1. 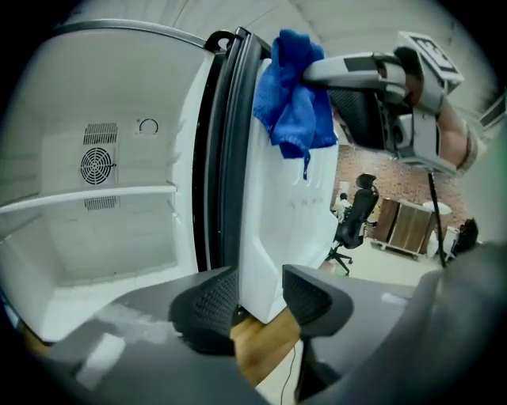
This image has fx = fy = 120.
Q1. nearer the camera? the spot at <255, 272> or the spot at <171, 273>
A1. spot at <255, 272>

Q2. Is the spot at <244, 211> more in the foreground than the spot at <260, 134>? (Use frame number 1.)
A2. No

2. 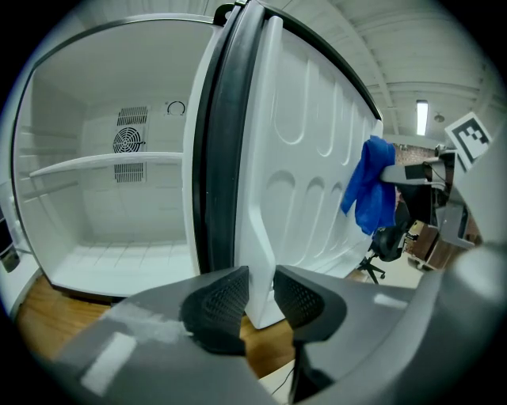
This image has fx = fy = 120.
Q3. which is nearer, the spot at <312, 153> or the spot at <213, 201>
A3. spot at <213, 201>

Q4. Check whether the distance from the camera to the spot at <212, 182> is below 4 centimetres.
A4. No

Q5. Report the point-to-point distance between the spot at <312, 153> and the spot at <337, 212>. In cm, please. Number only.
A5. 13.3

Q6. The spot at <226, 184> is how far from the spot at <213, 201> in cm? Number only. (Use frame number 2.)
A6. 1.8

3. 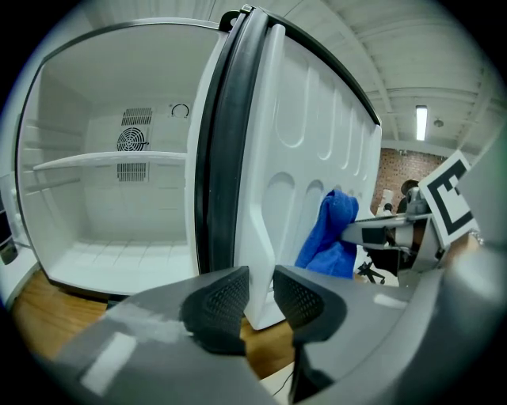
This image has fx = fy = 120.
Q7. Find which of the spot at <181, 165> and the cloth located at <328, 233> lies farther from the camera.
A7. spot at <181, 165>

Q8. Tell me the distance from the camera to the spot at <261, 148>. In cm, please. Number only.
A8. 9.3

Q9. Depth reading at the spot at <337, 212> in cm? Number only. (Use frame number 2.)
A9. 20.2

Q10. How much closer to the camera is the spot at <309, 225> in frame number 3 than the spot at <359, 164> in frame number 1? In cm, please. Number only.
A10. 236.2

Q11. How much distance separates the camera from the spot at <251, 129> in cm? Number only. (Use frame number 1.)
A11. 11.1

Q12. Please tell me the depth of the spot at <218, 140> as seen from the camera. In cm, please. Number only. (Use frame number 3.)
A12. 8.6

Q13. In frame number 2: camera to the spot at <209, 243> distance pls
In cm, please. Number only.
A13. 10.7

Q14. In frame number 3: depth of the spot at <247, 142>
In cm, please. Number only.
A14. 9.6

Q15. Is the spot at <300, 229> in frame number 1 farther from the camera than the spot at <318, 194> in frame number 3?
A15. Yes

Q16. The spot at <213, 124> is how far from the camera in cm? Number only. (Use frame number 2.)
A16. 7.7

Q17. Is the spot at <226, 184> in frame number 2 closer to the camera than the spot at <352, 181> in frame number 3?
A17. Yes

